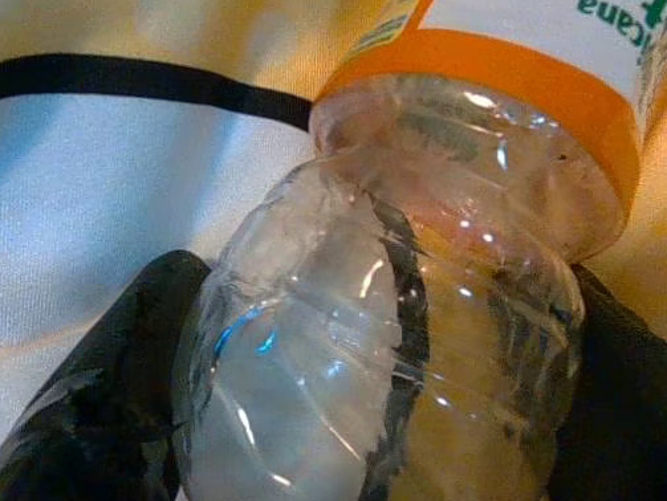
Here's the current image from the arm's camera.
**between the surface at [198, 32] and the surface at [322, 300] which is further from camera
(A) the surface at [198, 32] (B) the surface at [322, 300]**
(A) the surface at [198, 32]

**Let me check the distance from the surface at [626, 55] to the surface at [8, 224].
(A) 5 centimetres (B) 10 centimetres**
(B) 10 centimetres

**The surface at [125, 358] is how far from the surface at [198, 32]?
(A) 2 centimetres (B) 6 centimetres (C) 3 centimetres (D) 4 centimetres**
(B) 6 centimetres

